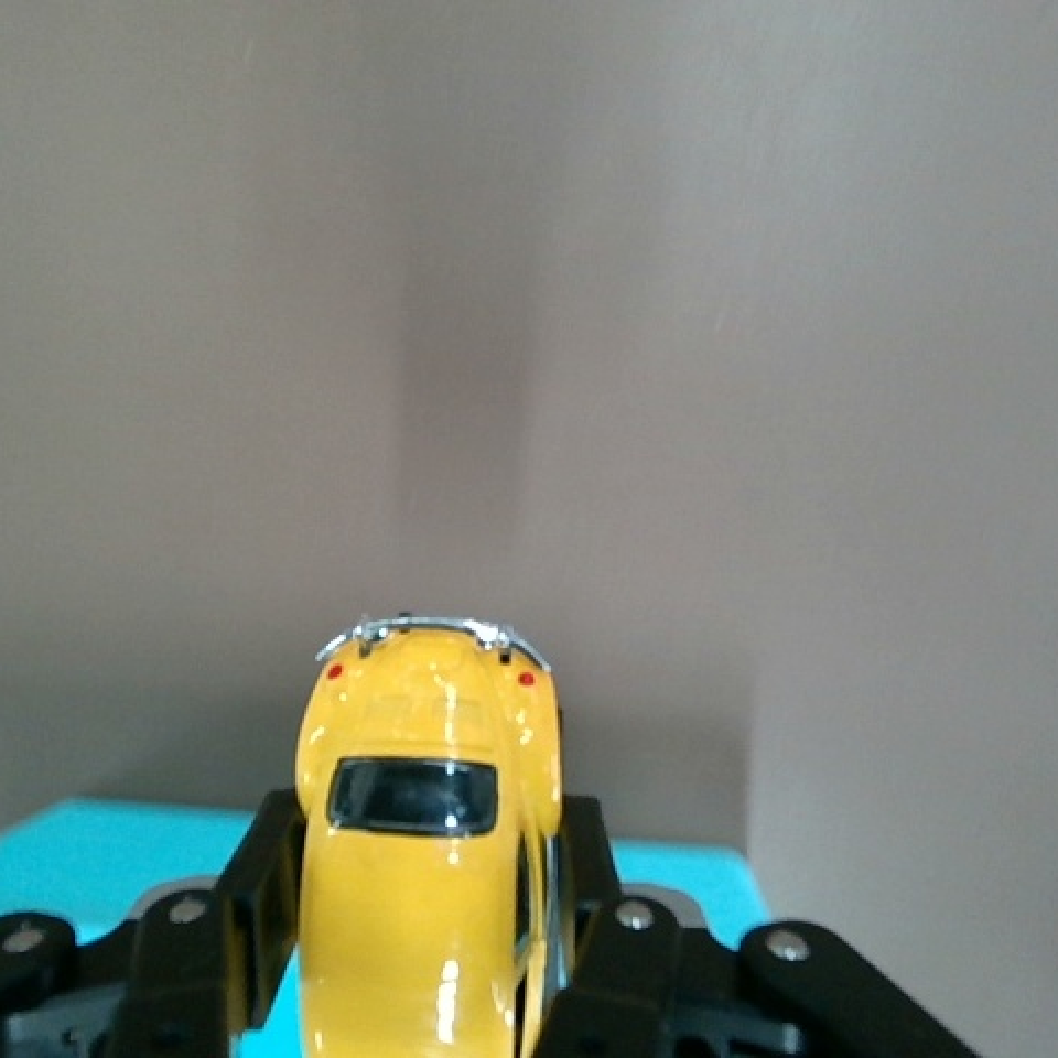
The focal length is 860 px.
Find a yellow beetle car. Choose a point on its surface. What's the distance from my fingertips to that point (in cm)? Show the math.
Where the fingertips would meet: pixel (438, 843), depth ≈ 16.4 cm
Yellow beetle car: pixel (428, 770), depth ≈ 13.4 cm
Forward = object depth − fingertip depth = 13.4 − 16.4 = -3.0 cm
Right of the fingertips ≈ 0.0 cm
Down from the fingertips ≈ -2.2 cm
Distance = √(forward² + right² + down²) = √((-3.0)² + 0.0² + (-2.2)²) = 3.7 cm
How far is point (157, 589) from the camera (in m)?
0.353
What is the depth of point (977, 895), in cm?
32.0
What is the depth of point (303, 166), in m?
0.319
